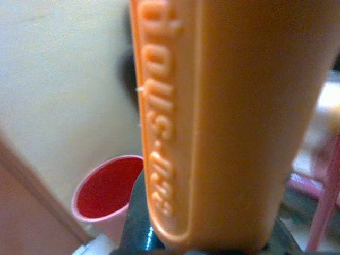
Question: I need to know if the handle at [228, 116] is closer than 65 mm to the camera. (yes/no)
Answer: Yes

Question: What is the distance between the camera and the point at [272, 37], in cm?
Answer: 4.0 cm

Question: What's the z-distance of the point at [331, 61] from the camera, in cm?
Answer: 4.6 cm

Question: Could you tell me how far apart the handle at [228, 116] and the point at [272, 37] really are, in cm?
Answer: 1.7 cm

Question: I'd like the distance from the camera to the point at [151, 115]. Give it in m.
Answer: 0.056 m

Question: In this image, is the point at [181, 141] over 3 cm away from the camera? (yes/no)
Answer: Yes

